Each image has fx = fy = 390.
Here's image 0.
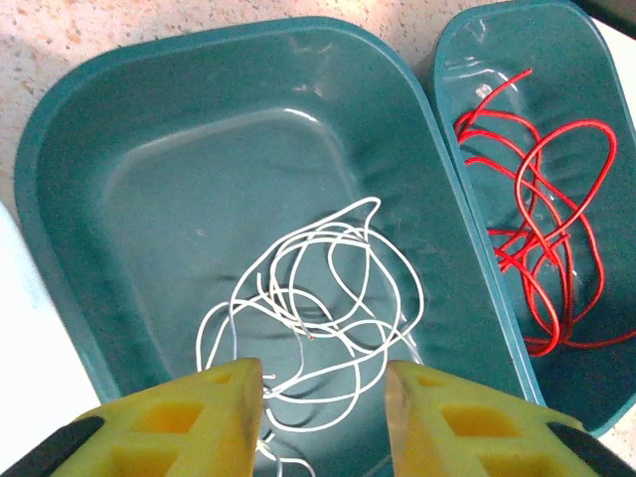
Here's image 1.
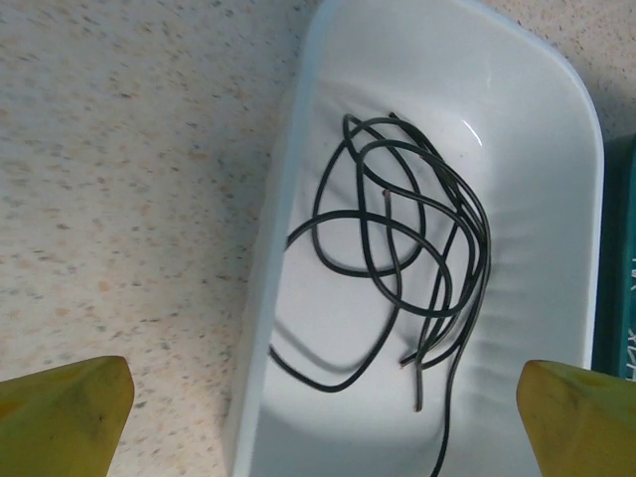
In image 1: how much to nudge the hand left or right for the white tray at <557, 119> 13 cm to the right.
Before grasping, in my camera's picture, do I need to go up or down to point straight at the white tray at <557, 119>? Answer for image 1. Up.
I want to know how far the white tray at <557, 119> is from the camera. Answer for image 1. 21 cm.
